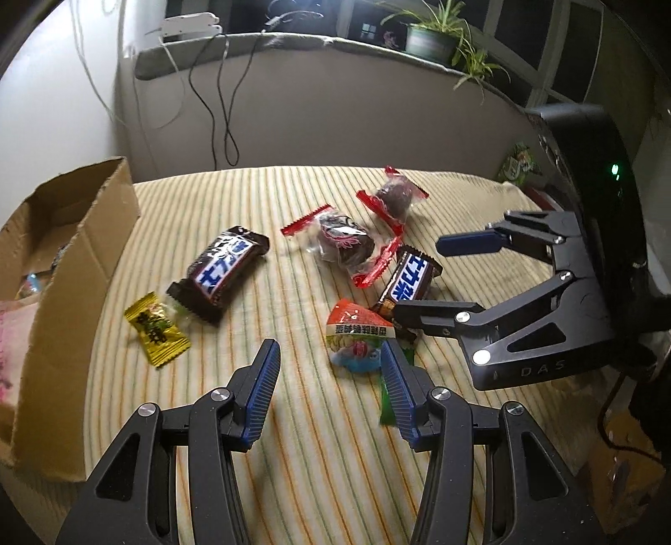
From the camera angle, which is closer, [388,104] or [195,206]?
[195,206]

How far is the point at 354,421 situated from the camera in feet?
0.405

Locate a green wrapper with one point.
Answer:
[386, 406]

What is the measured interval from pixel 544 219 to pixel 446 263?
104 mm

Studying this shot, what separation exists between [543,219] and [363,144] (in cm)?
56.1

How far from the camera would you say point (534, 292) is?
0.094 m

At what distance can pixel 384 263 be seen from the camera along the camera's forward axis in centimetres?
17.6

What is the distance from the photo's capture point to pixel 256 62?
38.1 cm

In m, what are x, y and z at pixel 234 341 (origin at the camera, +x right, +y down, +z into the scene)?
(-0.058, 0.038, 0.146)

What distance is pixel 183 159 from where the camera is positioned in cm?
50.7

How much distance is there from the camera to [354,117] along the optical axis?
538 mm

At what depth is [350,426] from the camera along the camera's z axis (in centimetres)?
12.1

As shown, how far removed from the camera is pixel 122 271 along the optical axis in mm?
160

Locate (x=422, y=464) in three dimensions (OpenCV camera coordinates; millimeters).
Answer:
(51, 103, 108)

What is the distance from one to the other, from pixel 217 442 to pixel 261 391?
0.032 metres

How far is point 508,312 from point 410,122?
656 millimetres

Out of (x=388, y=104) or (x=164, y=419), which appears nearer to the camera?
(x=164, y=419)

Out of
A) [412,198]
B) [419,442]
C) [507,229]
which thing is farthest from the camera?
[412,198]
